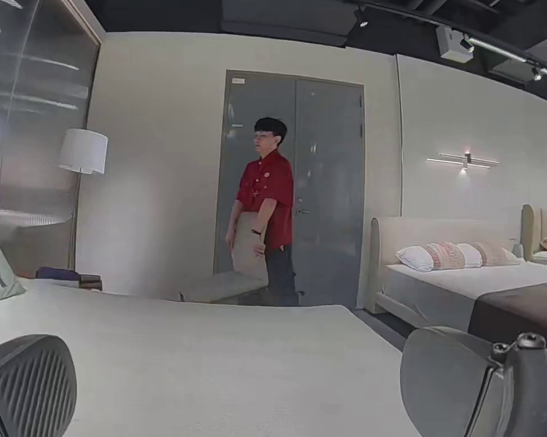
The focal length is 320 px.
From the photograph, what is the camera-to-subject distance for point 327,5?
2.402 meters

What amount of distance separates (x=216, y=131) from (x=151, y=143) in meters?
0.636

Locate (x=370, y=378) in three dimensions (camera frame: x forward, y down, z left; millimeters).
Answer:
(763, 421, -261)

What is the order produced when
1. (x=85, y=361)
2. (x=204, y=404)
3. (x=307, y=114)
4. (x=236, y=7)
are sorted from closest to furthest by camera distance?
(x=204, y=404)
(x=85, y=361)
(x=236, y=7)
(x=307, y=114)

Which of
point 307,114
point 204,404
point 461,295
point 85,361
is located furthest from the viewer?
point 307,114

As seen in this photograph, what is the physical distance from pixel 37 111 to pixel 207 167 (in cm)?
157.7

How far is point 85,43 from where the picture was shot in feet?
7.870

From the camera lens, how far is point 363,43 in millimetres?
3130

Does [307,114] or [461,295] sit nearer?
[461,295]

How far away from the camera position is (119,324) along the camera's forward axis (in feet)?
3.209

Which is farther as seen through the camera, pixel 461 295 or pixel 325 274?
pixel 325 274

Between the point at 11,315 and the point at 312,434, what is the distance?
38.92 inches

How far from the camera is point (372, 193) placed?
315.2cm

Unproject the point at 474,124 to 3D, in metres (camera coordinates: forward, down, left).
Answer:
(3.310, -1.070, -2.458)

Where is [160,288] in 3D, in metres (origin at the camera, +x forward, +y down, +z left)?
(2.831, 0.669, 1.042)

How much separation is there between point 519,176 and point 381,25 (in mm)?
2612

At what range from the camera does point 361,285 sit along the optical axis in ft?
10.297

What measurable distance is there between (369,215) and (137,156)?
2336 millimetres

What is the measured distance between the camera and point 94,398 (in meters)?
0.534

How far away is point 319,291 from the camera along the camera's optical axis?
3099 mm

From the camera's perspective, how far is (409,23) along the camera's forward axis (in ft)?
10.578

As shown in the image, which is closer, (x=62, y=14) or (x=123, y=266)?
(x=62, y=14)

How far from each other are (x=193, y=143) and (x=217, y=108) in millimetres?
415
